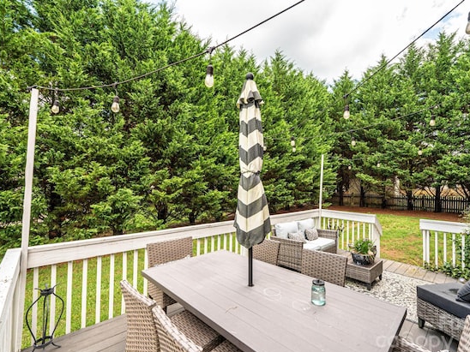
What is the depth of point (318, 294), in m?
1.64
